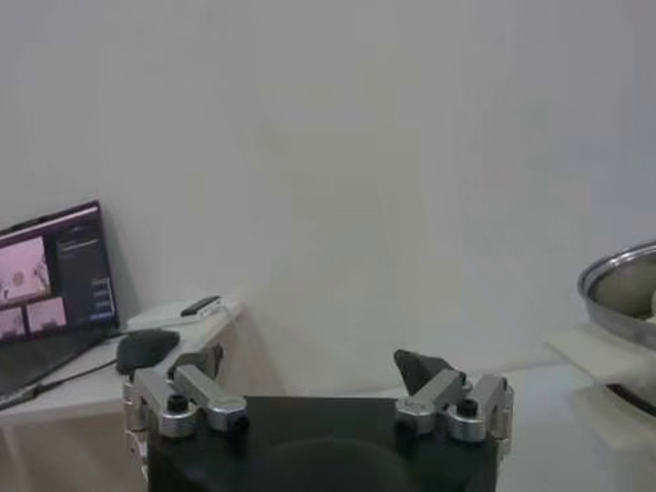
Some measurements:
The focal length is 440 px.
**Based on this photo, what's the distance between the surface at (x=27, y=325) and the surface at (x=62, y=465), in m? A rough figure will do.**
Just about 0.36 m.

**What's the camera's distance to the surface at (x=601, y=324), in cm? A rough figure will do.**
It's roughly 37 cm from the lens.

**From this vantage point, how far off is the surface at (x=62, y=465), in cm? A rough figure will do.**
The depth is 96 cm.

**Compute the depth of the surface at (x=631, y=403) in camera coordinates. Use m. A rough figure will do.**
0.35 m.

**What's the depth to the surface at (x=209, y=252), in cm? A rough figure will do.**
Around 80 cm.

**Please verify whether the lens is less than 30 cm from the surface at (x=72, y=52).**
no

